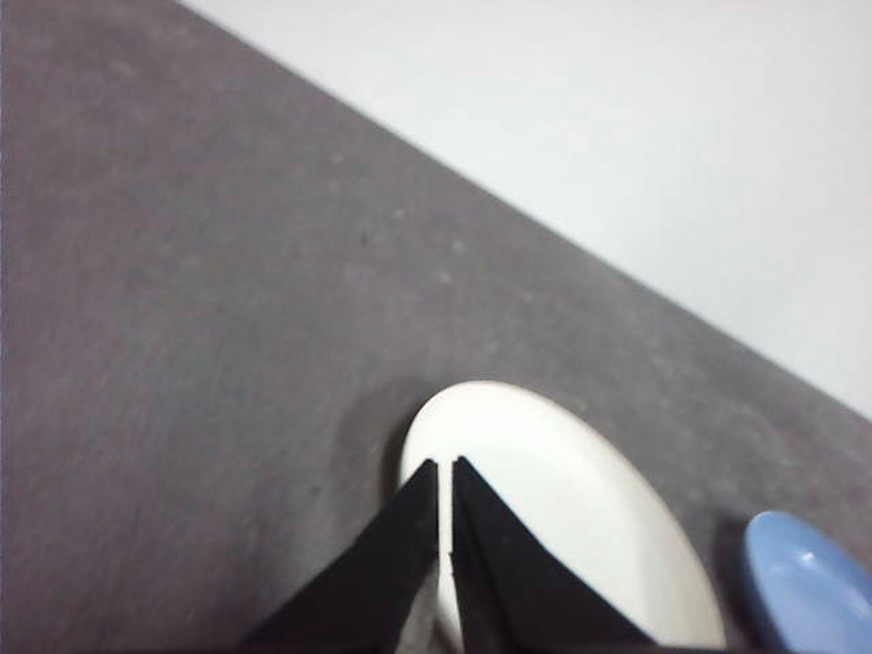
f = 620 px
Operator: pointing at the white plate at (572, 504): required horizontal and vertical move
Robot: Go 7.7 cm to the right and 16.6 cm down.
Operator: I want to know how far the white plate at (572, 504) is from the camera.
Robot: Roughly 38.4 cm.
